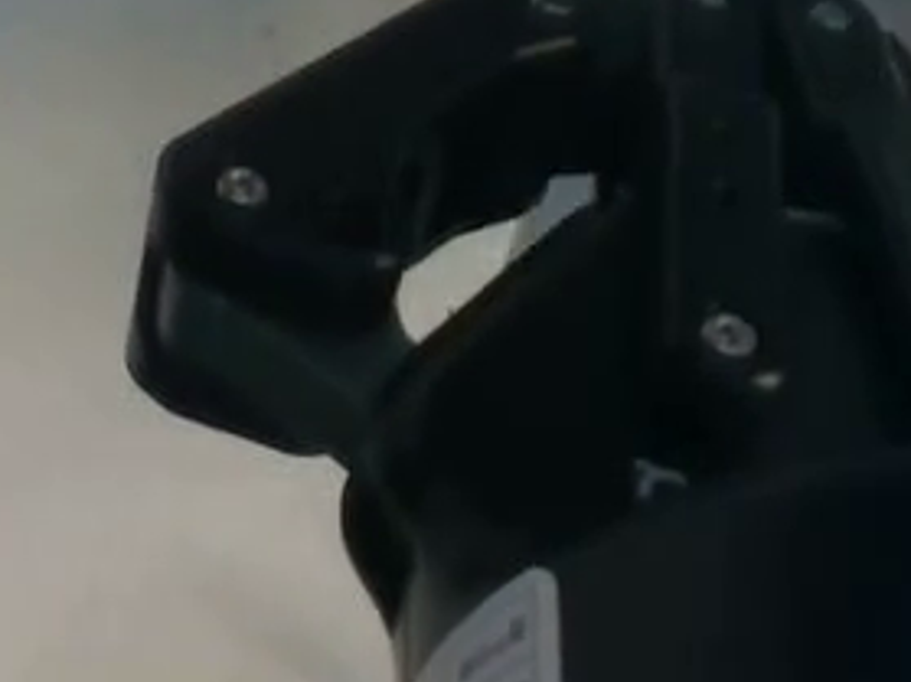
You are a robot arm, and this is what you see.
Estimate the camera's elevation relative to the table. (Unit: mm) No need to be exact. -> 355mm
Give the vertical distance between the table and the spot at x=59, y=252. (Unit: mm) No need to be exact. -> 0mm
